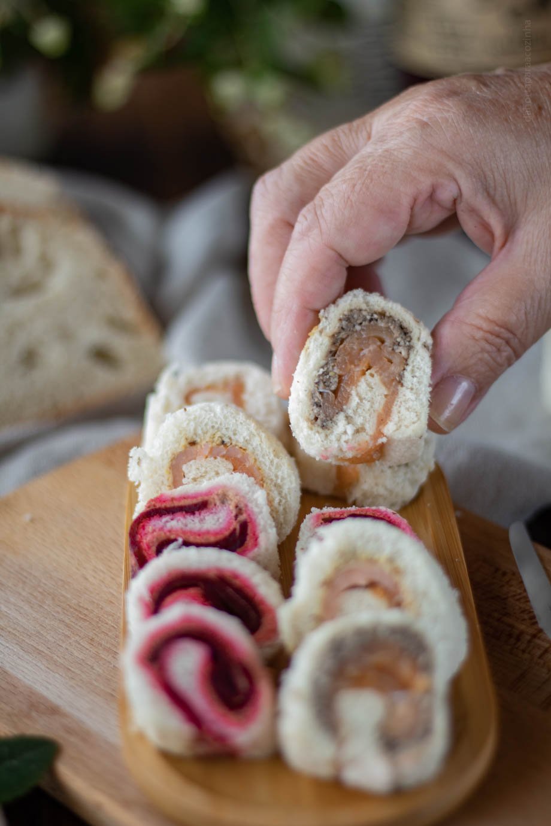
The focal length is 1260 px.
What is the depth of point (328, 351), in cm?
35.9
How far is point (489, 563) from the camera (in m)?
0.387
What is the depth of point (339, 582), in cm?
31.2
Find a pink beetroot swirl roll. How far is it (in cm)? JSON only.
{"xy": [198, 685], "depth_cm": 29.1}
